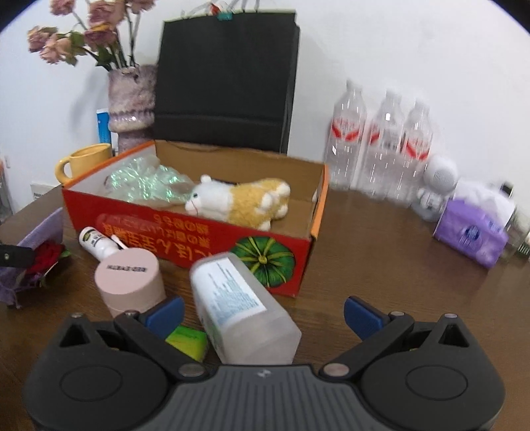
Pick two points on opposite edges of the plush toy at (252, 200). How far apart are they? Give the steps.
Physical span ≈ 13.3 cm
Endpoints: (193, 188), (287, 208)
Span in pixels = √((287 − 193)² + (208 − 188)²) = 96 px
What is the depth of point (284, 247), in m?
0.201
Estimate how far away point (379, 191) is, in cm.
48.2
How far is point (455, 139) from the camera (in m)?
0.392
